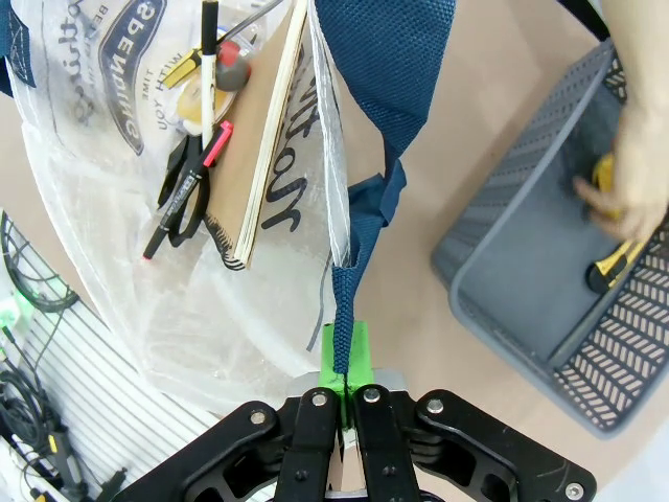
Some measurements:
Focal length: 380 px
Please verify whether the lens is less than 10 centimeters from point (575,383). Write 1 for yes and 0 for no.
0
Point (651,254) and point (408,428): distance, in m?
Approx. 0.375 meters
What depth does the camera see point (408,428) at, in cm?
Approx. 9.3 centimeters
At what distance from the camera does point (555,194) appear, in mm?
Approx. 317 millimeters
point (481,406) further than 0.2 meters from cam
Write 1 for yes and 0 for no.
1
